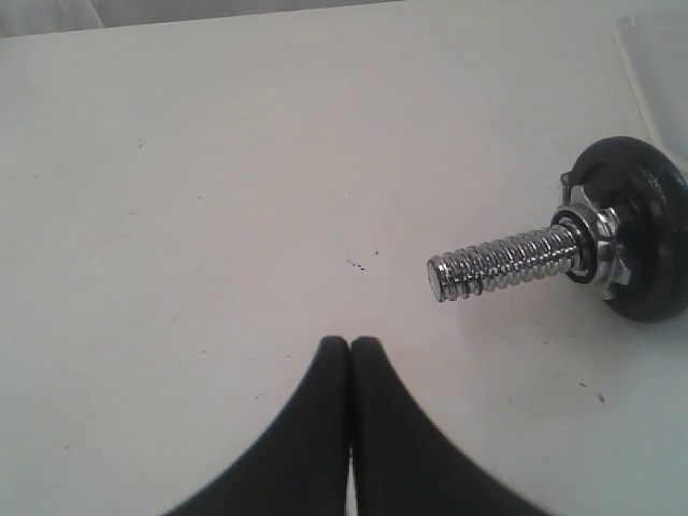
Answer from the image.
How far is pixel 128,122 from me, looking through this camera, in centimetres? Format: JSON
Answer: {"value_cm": 51.2}
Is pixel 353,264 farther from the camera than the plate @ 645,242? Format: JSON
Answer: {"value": true}
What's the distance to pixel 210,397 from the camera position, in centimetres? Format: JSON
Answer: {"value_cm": 27.0}
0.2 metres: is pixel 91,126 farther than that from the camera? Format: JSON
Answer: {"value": true}
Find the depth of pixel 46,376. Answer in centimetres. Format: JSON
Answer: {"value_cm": 29.1}
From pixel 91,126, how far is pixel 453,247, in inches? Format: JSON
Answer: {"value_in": 14.8}
